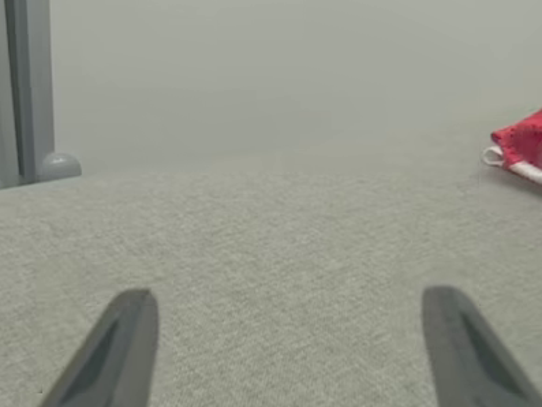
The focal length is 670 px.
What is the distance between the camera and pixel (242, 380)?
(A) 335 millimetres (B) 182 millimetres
(B) 182 millimetres
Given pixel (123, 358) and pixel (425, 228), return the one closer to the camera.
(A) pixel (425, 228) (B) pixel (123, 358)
(B) pixel (123, 358)
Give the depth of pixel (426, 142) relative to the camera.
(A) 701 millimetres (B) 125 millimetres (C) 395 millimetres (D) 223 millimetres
(C) 395 millimetres
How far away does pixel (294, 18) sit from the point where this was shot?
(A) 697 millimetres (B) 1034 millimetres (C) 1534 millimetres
(A) 697 millimetres
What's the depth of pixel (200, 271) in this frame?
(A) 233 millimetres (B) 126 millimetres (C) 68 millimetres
(A) 233 millimetres
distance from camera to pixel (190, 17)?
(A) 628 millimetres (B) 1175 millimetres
(A) 628 millimetres
